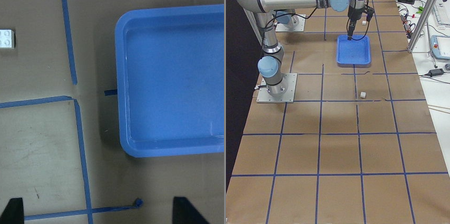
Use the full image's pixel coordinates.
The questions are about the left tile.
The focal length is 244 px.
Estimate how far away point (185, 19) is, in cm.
44.4
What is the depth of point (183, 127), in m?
0.482
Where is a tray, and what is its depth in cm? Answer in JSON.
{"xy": [184, 85], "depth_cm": 47.0}
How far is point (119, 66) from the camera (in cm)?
43.7
